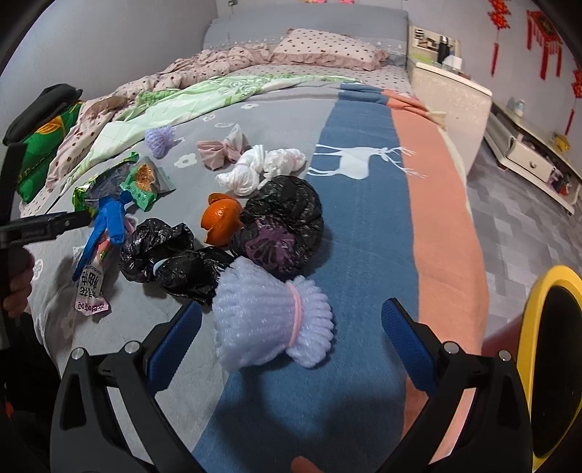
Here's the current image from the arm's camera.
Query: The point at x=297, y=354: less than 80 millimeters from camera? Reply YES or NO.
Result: NO
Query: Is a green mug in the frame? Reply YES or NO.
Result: NO
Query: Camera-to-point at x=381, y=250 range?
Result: approx. 195 millimeters
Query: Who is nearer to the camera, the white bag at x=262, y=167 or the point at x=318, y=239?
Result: the point at x=318, y=239
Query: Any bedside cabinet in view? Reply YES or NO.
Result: YES
